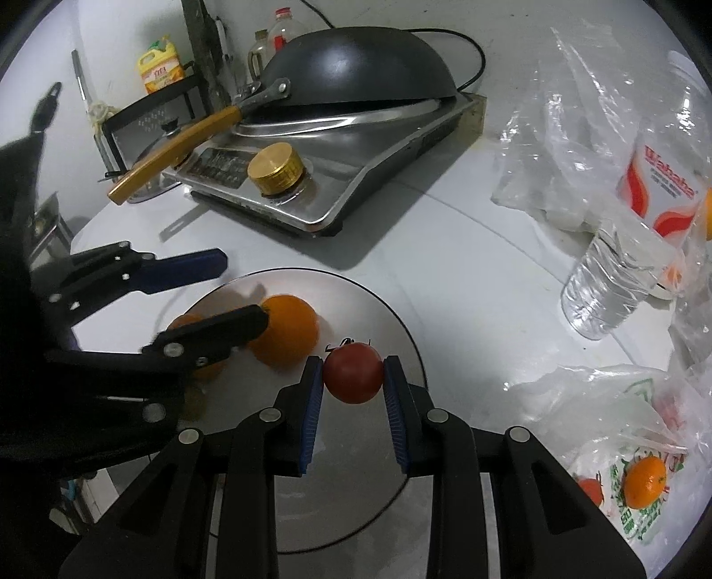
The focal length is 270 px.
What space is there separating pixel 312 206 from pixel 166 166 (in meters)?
0.204

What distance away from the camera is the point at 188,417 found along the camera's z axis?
0.137 metres

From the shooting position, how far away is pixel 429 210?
267 millimetres

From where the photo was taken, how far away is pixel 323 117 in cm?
23.2

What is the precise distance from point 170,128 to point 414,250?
577mm

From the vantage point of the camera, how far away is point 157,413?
0.212ft

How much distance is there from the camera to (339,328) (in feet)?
0.565

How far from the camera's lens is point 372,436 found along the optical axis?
135 millimetres

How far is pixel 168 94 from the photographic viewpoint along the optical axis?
548 mm

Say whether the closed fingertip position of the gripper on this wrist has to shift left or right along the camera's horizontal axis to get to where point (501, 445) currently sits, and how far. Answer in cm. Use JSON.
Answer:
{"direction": "right", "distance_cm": 4.4}

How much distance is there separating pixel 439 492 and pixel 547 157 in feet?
0.870

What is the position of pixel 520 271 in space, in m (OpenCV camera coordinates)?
(0.148, -0.017, 0.207)

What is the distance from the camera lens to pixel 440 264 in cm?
22.0

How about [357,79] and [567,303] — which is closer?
[567,303]

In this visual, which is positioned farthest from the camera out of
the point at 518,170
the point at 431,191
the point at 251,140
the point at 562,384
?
the point at 431,191

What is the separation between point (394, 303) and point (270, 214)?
11.2 centimetres

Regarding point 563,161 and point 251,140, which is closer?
point 563,161

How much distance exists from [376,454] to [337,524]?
0.045 m

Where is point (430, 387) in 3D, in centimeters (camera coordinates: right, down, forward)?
(4.9, 6.0, 15.9)

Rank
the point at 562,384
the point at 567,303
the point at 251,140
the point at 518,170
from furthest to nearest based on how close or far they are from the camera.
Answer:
the point at 251,140 > the point at 518,170 > the point at 567,303 > the point at 562,384

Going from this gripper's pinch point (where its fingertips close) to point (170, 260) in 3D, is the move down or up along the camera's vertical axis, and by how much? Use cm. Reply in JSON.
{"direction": "up", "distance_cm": 5.3}

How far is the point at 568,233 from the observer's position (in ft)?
0.759

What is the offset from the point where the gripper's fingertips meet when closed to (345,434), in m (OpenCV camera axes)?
(-0.005, 0.044, 0.011)

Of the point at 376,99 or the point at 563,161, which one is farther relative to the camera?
the point at 376,99

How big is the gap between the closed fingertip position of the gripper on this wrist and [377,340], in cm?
3.2

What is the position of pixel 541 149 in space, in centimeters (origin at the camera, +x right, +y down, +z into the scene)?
(17.6, -13.1, 18.3)

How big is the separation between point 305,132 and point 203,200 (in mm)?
203
